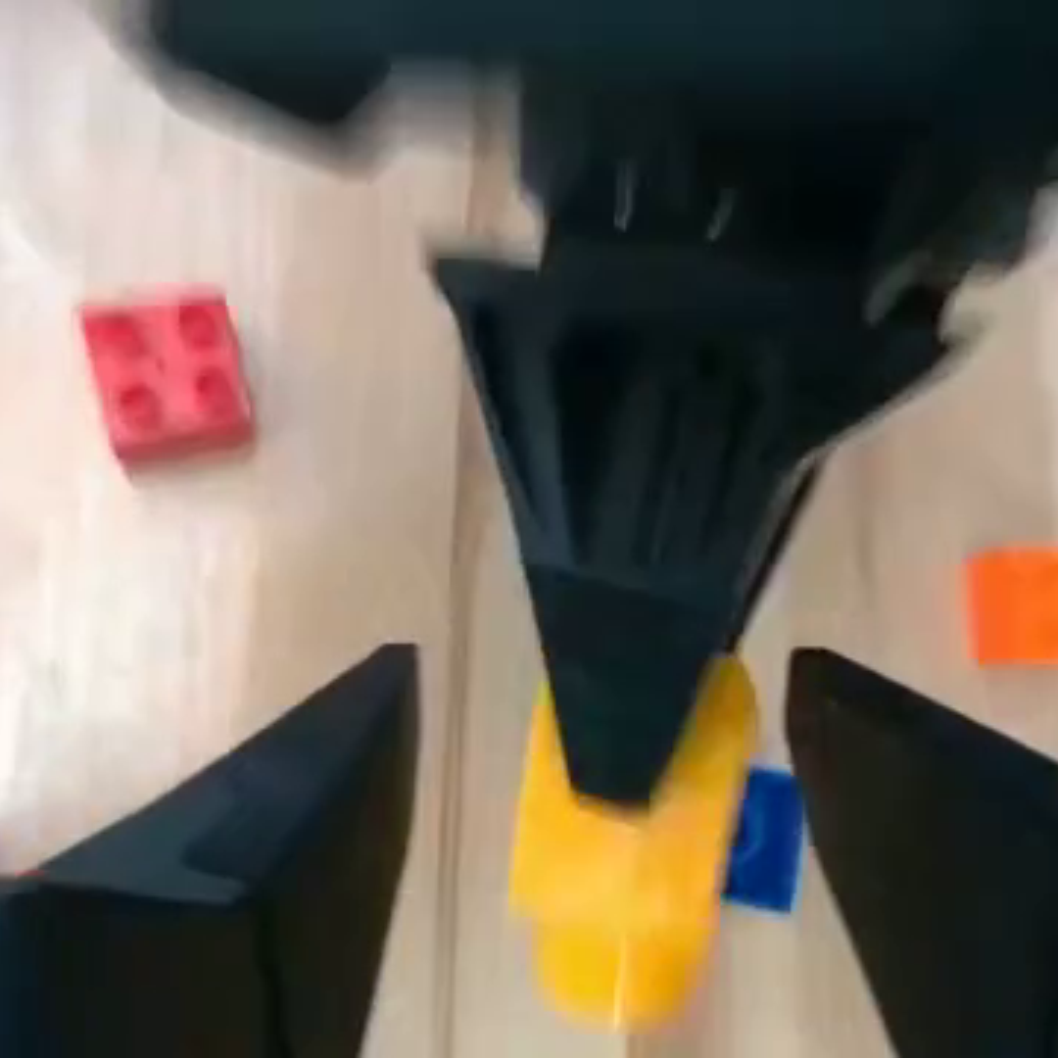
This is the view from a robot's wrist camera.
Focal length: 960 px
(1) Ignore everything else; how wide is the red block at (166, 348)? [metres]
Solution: approximately 0.030 m
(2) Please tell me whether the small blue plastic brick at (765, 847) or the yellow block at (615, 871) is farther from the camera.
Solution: the small blue plastic brick
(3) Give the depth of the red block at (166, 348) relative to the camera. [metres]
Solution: approximately 0.208 m
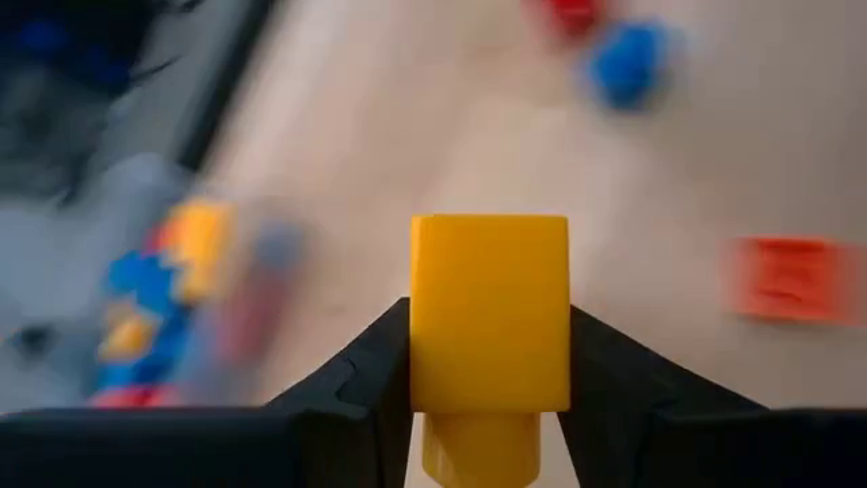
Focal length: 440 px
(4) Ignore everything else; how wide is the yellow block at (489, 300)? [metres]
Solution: approximately 0.030 m
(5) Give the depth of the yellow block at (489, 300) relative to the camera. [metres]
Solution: approximately 0.083 m
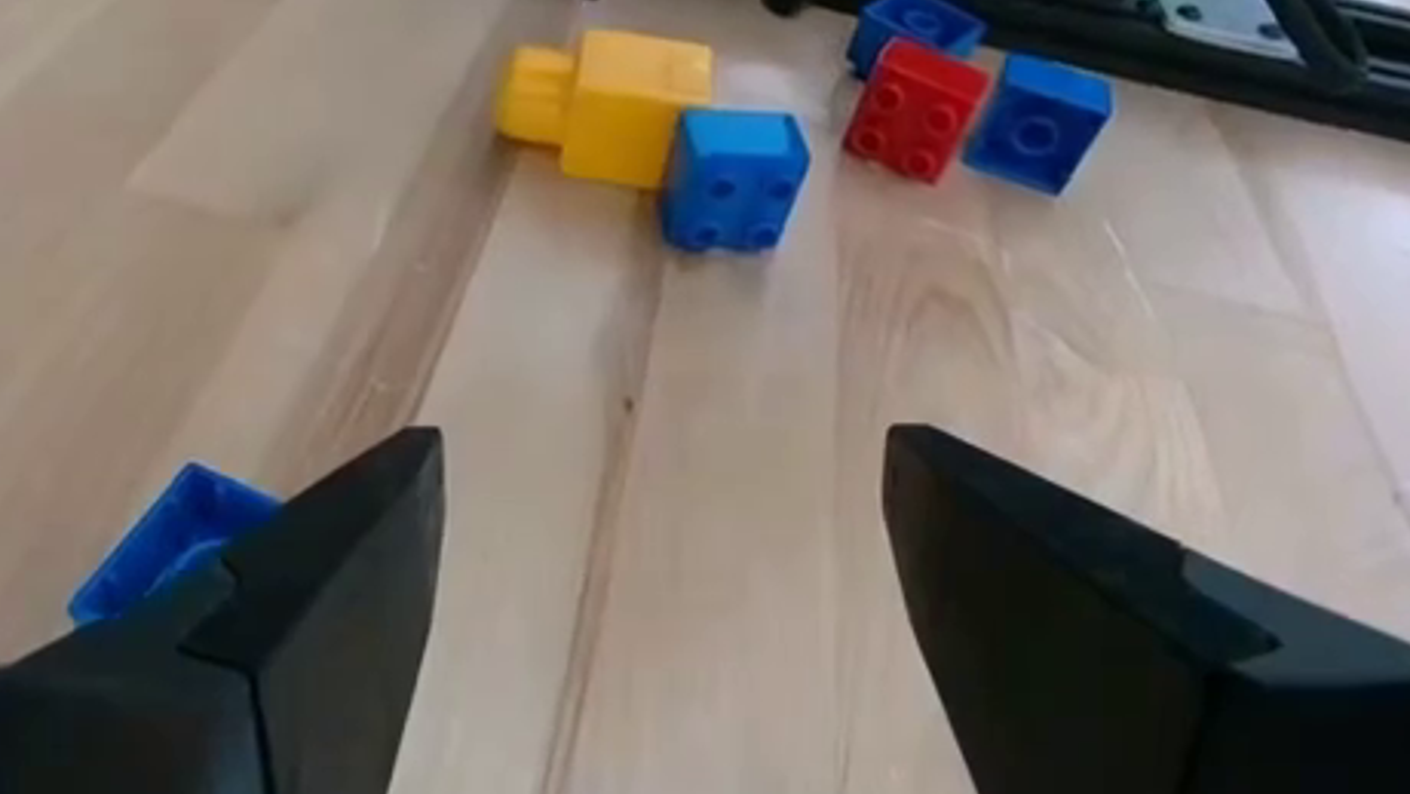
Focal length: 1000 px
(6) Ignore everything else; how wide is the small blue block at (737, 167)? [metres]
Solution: approximately 0.033 m
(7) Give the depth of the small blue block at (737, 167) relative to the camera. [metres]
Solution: approximately 0.248 m
